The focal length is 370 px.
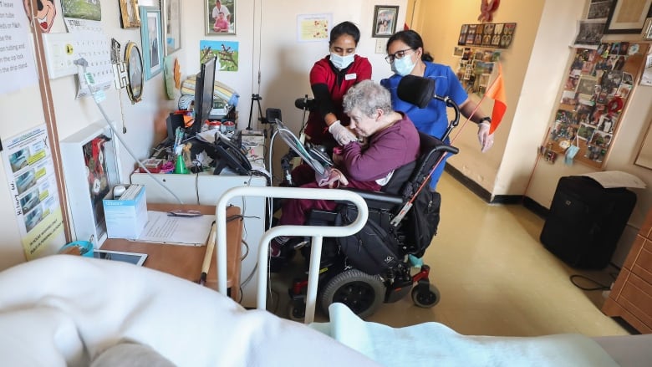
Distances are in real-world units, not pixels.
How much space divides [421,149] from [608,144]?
1.85m

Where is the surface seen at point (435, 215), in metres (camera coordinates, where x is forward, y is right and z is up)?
(1.84, 0.55, -0.16)

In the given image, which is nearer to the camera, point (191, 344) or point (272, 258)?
point (191, 344)

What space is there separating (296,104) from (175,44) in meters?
0.86

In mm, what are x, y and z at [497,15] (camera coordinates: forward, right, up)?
(3455, 1623, 1587)

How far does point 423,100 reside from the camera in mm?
1645

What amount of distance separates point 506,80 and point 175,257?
3.25 m

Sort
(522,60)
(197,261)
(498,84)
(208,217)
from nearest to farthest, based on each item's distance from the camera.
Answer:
(197,261) → (208,217) → (498,84) → (522,60)

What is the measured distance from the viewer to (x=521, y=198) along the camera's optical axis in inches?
138

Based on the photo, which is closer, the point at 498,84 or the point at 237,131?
the point at 498,84

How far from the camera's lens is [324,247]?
67.9 inches

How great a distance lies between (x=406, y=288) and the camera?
6.29 ft

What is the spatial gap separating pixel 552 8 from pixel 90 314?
3.53 metres

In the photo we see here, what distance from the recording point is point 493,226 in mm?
3029

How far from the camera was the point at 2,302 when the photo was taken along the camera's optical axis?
1.70ft

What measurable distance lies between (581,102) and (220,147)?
9.26ft

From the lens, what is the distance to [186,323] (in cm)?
62

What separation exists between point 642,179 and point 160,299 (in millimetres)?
3014

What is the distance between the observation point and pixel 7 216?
0.79 metres

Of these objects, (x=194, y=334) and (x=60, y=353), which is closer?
(x=60, y=353)

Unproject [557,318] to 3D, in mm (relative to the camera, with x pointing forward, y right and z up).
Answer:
(2025, 1280, -750)

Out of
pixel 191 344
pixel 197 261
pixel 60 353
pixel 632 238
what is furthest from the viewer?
pixel 632 238

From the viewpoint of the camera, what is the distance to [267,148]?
271cm
